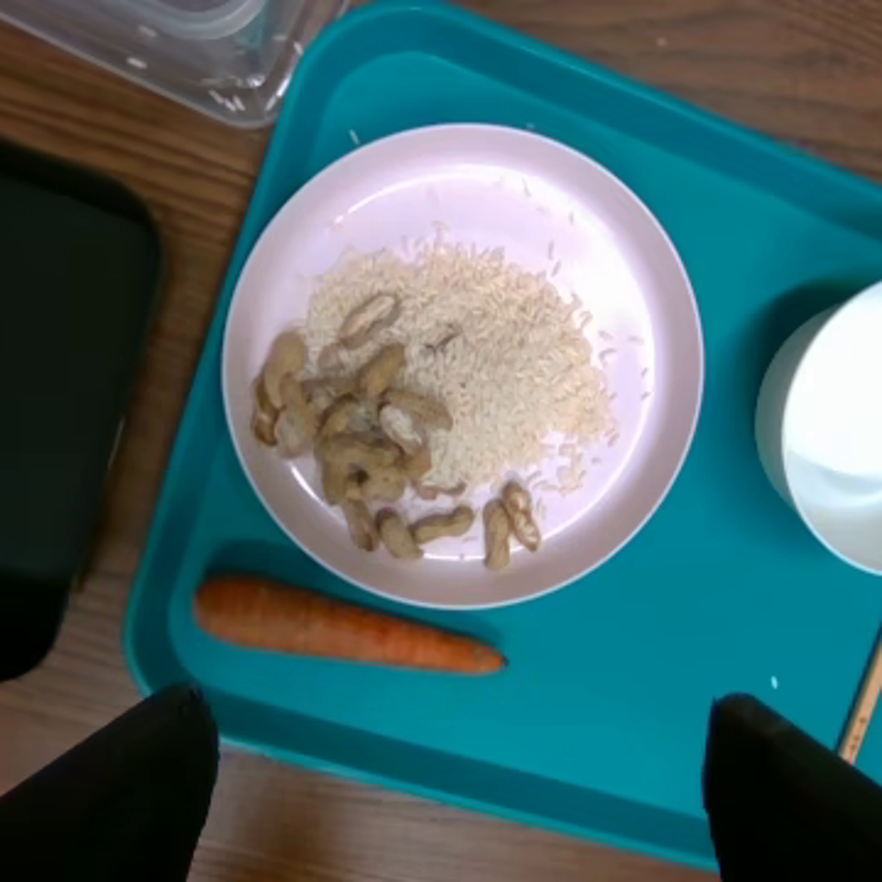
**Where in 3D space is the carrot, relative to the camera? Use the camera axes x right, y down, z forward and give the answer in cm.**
-8.0, 6.5, 30.6

